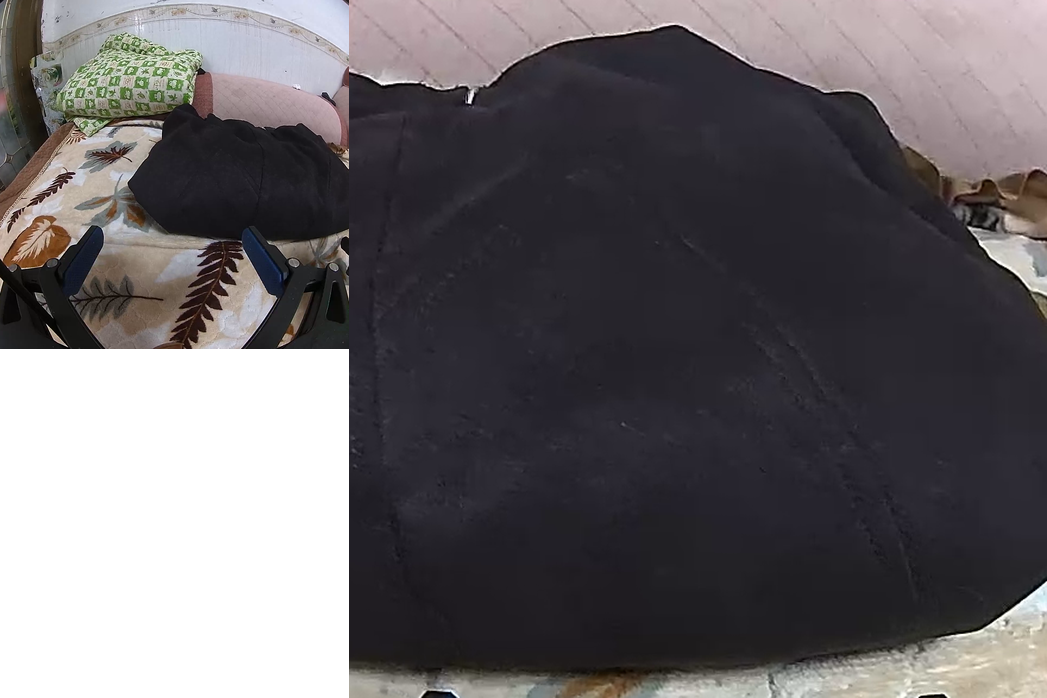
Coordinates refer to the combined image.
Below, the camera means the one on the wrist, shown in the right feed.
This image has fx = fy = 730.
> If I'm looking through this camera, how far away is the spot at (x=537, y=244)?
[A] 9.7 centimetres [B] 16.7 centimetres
B
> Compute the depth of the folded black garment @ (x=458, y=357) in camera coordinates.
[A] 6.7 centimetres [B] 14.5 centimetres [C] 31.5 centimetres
B
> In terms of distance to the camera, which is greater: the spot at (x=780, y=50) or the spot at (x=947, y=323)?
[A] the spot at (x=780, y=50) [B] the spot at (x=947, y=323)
A
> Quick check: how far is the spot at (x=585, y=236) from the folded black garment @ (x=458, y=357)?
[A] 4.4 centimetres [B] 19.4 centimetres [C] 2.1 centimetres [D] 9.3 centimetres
A
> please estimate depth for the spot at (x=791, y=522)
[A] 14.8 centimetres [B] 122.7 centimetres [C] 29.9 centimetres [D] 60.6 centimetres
A
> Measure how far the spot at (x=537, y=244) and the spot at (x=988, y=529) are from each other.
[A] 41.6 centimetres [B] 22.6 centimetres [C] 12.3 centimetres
C
